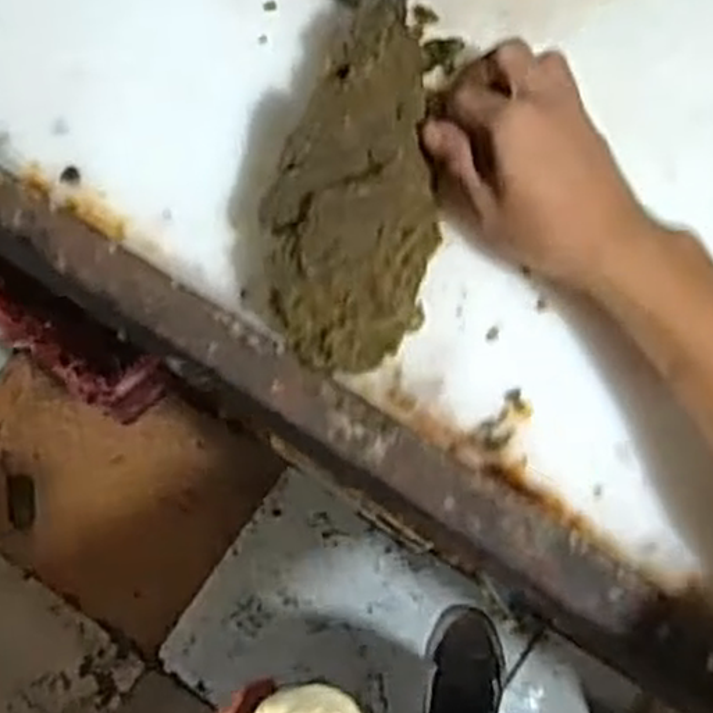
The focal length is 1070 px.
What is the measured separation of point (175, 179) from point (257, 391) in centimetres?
11.6

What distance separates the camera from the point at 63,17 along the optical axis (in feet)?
1.874

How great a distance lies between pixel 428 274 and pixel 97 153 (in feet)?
0.593

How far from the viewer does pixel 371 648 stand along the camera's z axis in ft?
4.465

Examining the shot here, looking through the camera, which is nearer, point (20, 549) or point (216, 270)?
point (216, 270)

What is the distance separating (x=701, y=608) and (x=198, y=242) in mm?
303

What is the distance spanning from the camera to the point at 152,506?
4.541 feet

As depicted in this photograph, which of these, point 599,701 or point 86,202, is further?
point 599,701

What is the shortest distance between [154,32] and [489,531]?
0.311 m

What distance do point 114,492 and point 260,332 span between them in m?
0.900

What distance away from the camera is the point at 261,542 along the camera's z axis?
4.552ft

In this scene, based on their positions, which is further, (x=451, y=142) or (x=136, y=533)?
(x=136, y=533)

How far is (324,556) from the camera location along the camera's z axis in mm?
1386

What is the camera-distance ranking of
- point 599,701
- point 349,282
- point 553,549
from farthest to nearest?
point 599,701, point 553,549, point 349,282

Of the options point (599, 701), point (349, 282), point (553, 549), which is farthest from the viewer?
point (599, 701)

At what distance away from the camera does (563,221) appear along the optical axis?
491 millimetres

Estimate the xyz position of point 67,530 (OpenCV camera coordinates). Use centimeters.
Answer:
(-37.9, 22.7, 136.8)

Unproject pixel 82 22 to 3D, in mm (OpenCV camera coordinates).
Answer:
(-144, -174, 572)

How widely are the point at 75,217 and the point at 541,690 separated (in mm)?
1036

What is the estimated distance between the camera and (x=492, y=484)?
1.755ft

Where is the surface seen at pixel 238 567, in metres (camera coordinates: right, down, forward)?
(-0.155, 0.277, 1.382)

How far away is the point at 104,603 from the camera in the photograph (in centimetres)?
135.7

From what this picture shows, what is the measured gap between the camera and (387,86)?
19.27 inches
